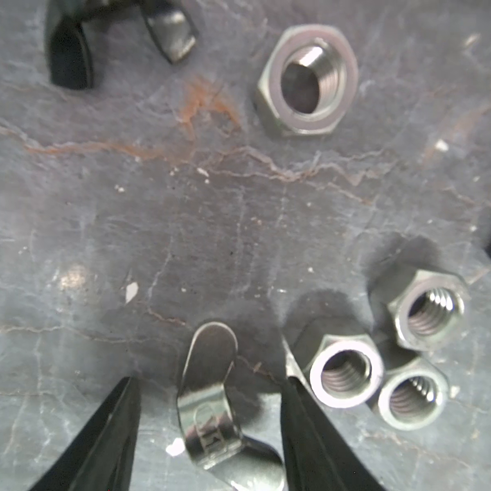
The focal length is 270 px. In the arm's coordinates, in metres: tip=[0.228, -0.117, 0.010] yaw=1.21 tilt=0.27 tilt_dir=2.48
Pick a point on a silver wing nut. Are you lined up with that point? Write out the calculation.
Silver wing nut: at (212, 404)
Spot straight below the gripper: (205, 393)
Offset right in the image ≈ 0.001 m
Offset up in the image ≈ -0.001 m
Image right, in the arm's axes = (cos(yaw), sin(yaw)) = (cos(1.21), sin(1.21)) = (0.353, 0.936)
Image up, in the arm's axes = (-sin(yaw), cos(yaw)) = (-0.936, 0.353)
Move = offset right × image right + offset up × image up = 0.001 × (0.353, 0.936) + (-0.001) × (-0.936, 0.353) = (0.001, 0.001) m
New position = tip + move = (0.228, -0.117) + (0.001, 0.001) = (0.229, -0.116) m
Distance to move = √(0.001² + 0.001²) = 0.001 m
Lined up (within 0.02 m)? 0.001 < 0.02, so yes
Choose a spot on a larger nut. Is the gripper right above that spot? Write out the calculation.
Larger nut: at (306, 80)
Spot straight below the gripper: (205, 393)
Offset right in the image ≈ 0.029 m
Offset up in the image ≈ 0.094 m
Image right, in the arm's axes = (cos(yaw), sin(yaw)) = (cos(1.21), sin(1.21)) = (0.353, 0.936)
Image up, in the arm's axes = (-sin(yaw), cos(yaw)) = (-0.936, 0.353)
Move = offset right × image right + offset up × image up = 0.029 × (0.353, 0.936) + 0.094 × (-0.936, 0.353) = (-0.078, 0.060) m
New position = tip + move = (0.228, -0.117) + (-0.078, 0.060) = (0.150, -0.057) m
Distance to move = √((-0.078)² + 0.060²) = 0.098 m
Lined up (within 0.02 m)? 0.098 ≥ 0.02, so no
